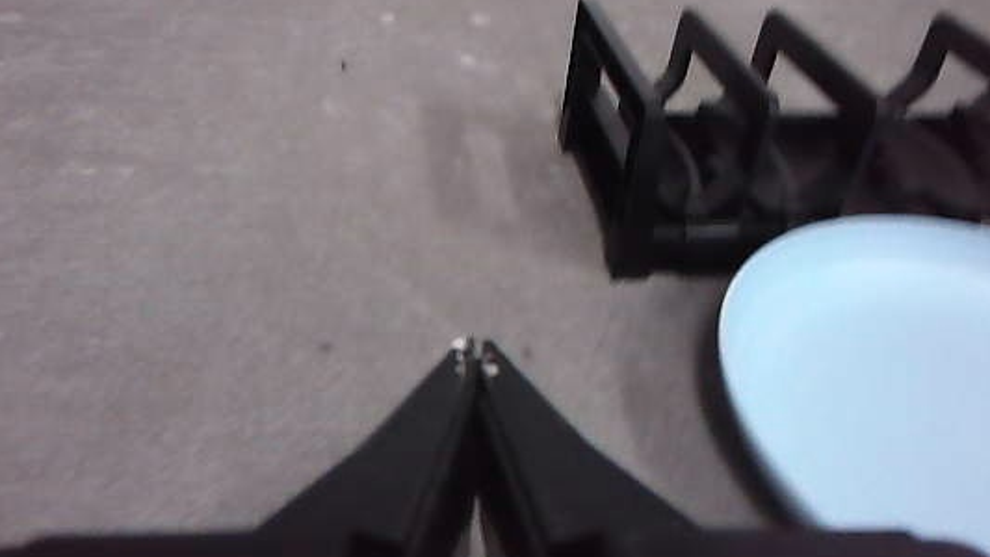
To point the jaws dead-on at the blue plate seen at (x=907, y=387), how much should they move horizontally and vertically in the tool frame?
It's 16.2 cm right and 10.5 cm down.
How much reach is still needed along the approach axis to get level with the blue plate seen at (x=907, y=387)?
Around 15.8 cm to go.
